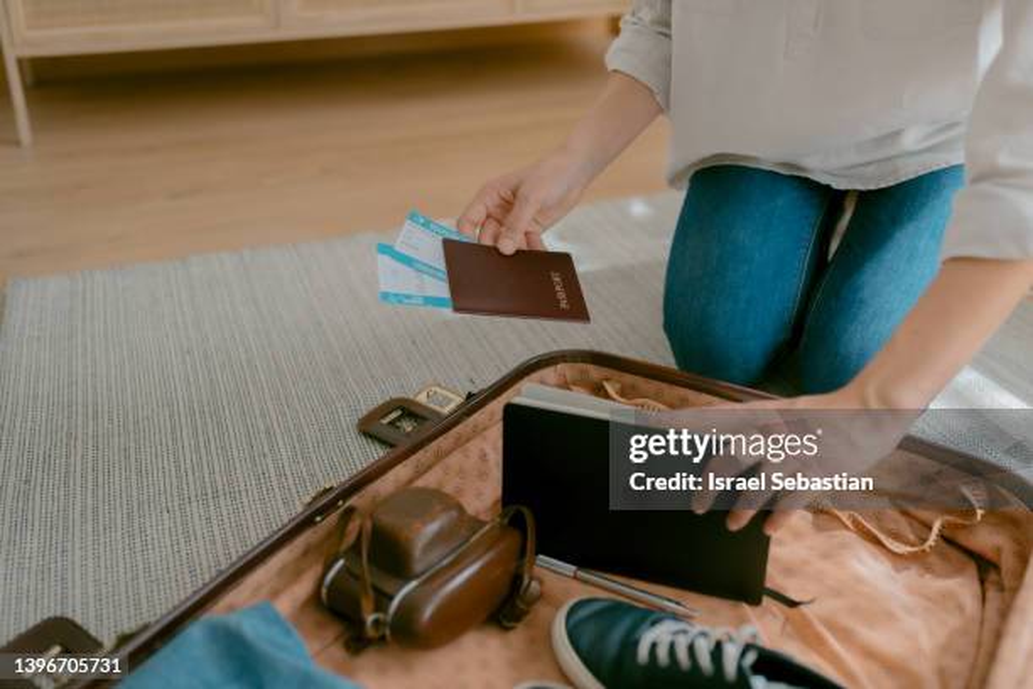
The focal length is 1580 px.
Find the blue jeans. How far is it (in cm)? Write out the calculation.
Location: (792, 277)
Edges: (664, 314), (944, 227)
Apparent size = sqrt((944 - 664)^2 + (314 - 227)^2) = 293 px
Actual size: about 28.4 cm
Distance = focal length * actual size / apparent size = 1580 * 28.4 / 293 = 153.1 cm
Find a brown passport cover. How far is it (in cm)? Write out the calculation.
Location: (513, 282)
Edges: (446, 267), (583, 296)
Apparent size = sqrt((583 - 446)^2 + (296 - 267)^2) = 140 px
Actual size: about 12.4 cm
Distance = focal length * actual size / apparent size = 1580 * 12.4 / 140 = 139.9 cm
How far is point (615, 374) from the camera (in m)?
1.44
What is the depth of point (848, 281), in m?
1.50
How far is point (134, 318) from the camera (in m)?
1.77
